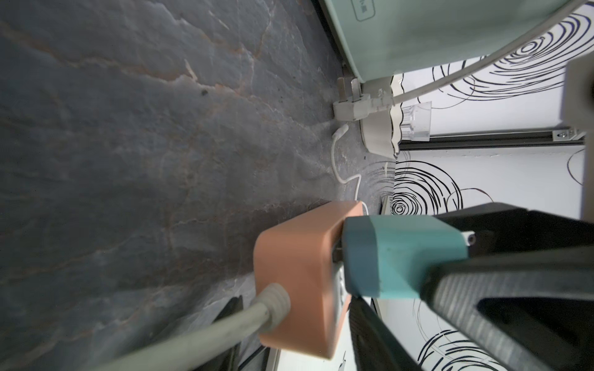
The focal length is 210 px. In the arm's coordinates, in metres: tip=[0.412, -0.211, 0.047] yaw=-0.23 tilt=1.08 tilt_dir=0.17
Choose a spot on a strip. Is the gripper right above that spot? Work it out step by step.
Strip: at (295, 273)
Going straight down, the gripper lands at: (294, 305)
Offset right in the image ≈ -0.008 m
Offset up in the image ≈ 0.020 m
Image right, in the arm's axes = (cos(yaw), sin(yaw)) = (cos(-0.23), sin(-0.23)) = (0.974, -0.228)
Image up, in the arm's axes = (-sin(yaw), cos(yaw)) = (0.228, 0.974)
Move = offset right × image right + offset up × image up = -0.008 × (0.974, -0.228) + 0.020 × (0.228, 0.974) = (-0.003, 0.021) m
New position = tip + move = (0.412, -0.211) + (-0.003, 0.021) = (0.409, -0.190) m
Distance to move = √((-0.003)² + 0.021²) = 0.021 m
Lined up (within 0.02 m)? 0.021 ≥ 0.02, so no
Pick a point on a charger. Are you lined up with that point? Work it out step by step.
Charger: at (402, 253)
Going straight down, the gripper lands at: (294, 305)
Offset right in the image ≈ 0.010 m
Offset up in the image ≈ 0.029 m
Image right, in the arm's axes = (cos(yaw), sin(yaw)) = (cos(-0.23), sin(-0.23)) = (0.974, -0.228)
Image up, in the arm's axes = (-sin(yaw), cos(yaw)) = (0.228, 0.974)
Move = offset right × image right + offset up × image up = 0.010 × (0.974, -0.228) + 0.029 × (0.228, 0.974) = (0.016, 0.026) m
New position = tip + move = (0.412, -0.211) + (0.016, 0.026) = (0.428, -0.185) m
Distance to move = √(0.016² + 0.026²) = 0.031 m
Lined up (within 0.02 m)? 0.031 ≥ 0.02, so no
